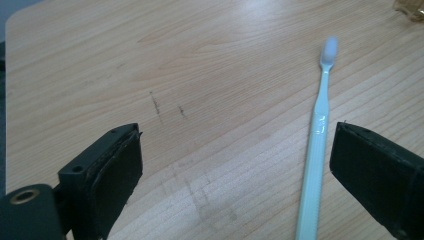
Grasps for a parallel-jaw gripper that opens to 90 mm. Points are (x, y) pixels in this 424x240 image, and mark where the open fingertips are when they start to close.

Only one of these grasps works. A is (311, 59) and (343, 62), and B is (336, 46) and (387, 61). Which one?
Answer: A

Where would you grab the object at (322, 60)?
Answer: [[308, 53], [346, 58]]

